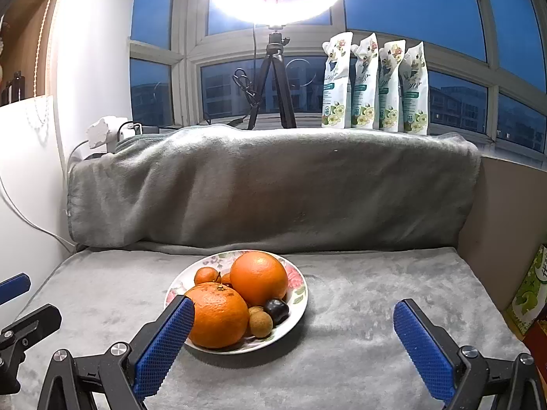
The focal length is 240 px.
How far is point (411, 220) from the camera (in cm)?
36.3
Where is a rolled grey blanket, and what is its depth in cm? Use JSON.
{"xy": [271, 186], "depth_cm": 34.7}
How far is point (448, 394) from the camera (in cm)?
5.3
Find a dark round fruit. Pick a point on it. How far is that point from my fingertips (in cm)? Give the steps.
Where the fingertips would meet: pixel (294, 296), depth ≈ 12.9 cm
Dark round fruit: pixel (277, 309), depth ≈ 24.4 cm
Ahead = object depth - fingertip depth = 24.4 - 12.9 = 11.5 cm
Right of the fingertips ≈ -1.7 cm
Down from the fingertips ≈ 4.7 cm
Straight-line distance = sqrt(ahead^2 + right^2 + down^2) = sqrt(11.5^2 + (-1.7)^2 + 4.7^2) = 12.5 cm
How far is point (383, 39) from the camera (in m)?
0.75
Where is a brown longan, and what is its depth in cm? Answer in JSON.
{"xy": [260, 324], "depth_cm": 22.0}
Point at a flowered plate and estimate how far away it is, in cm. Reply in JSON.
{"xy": [213, 260], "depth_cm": 33.7}
